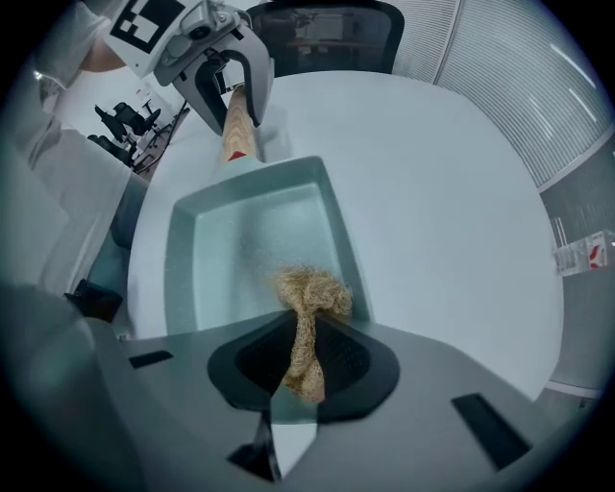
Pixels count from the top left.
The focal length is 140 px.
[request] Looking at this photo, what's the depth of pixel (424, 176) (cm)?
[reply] roughly 12.8 cm
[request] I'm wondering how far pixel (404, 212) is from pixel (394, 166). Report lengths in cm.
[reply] roughly 5.7 cm
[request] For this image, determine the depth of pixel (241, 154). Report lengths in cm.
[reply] roughly 10.9 cm
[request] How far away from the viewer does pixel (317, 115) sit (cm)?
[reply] roughly 16.5 cm
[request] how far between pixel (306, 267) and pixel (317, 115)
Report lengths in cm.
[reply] roughly 20.6 cm
